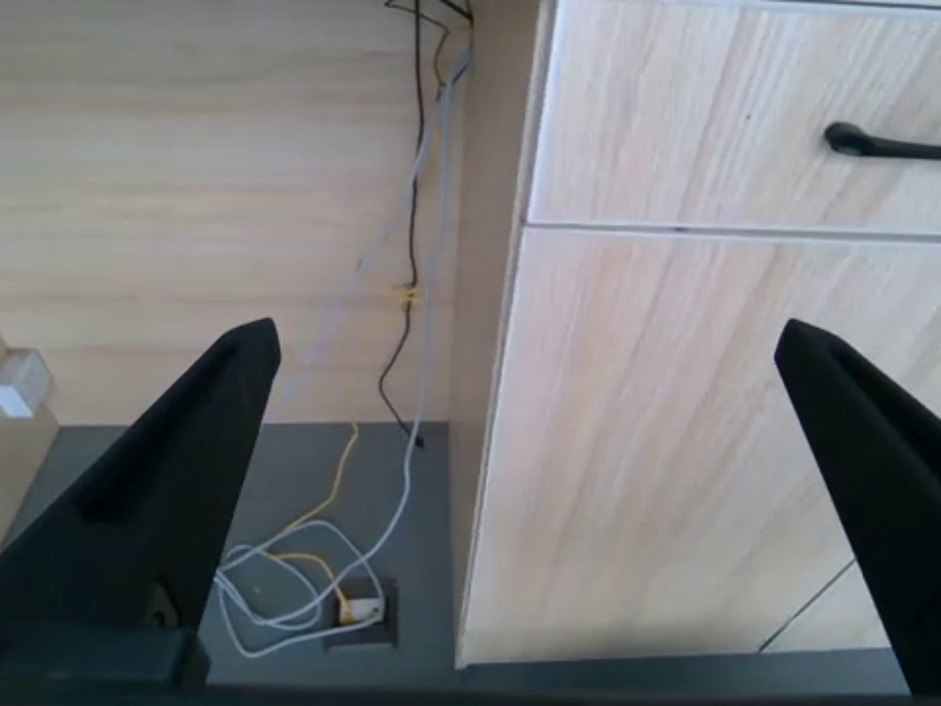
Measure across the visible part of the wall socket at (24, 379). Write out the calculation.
Real size ≈ 10.5 cm
Edges: (4, 412), (40, 354)
Size in the image = √((40 - 4)² + (412 - 354)²) = 68 px
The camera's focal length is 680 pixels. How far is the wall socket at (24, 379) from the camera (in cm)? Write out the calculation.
Depth = focal length × real size / size in the image = 680 × 10.5 / 68 = 105.0 cm
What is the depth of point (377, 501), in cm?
118.8
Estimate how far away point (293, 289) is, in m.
1.047
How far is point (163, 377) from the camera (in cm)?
118.7
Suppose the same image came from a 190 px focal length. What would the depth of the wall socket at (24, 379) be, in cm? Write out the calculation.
Depth = focal length × real size / size in the image = 190 × 10.5 / 68 = 29.3 cm
